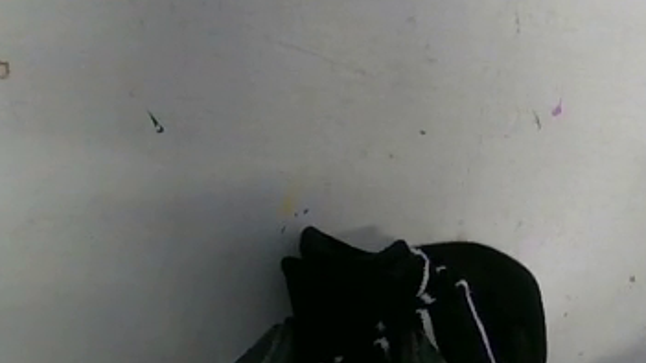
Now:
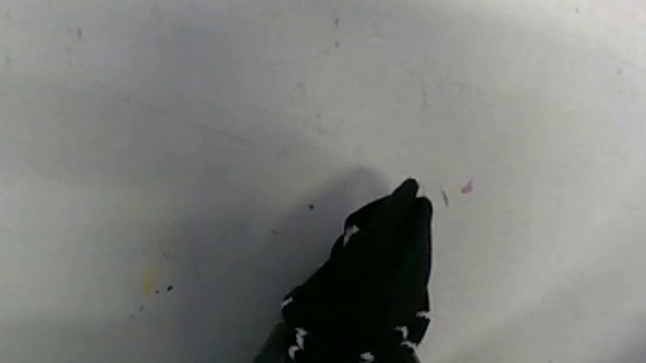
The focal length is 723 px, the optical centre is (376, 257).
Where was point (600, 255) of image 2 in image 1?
out of view
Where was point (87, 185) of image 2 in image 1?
[237, 118]
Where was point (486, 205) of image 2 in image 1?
[574, 126]
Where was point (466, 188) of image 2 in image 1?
[556, 110]
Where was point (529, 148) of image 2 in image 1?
[611, 70]
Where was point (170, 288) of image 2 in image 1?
[306, 211]
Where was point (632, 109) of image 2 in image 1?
out of view
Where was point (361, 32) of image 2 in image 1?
out of view
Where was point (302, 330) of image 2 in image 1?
moved
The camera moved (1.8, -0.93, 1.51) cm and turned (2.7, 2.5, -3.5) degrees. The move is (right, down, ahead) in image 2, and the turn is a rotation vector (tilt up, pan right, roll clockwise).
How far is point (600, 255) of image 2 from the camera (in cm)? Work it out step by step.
Match in image 1: out of view, so can't triangulate
Estimated depth ≈ 20.4 cm
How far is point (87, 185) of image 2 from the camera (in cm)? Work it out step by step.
Match in image 1: (237, 118)
Lens distortion: small
With the camera's turn undone = (237, 118) rotated by (-2.7, -2.5, 3.5) degrees = (213, 143)
Disparity in x = 213 - 87 = 126 px
Pixels from centre = 213 - 376 = -163 px
Depth = (focal length × move right - pixels from centre × move ahead) / disparity = (723 × 1.8 - (-163) × 1.51) / 126 = (1301.4 - (-246.13)) / 126 = 1547.53 / 126 = 12.3 cm
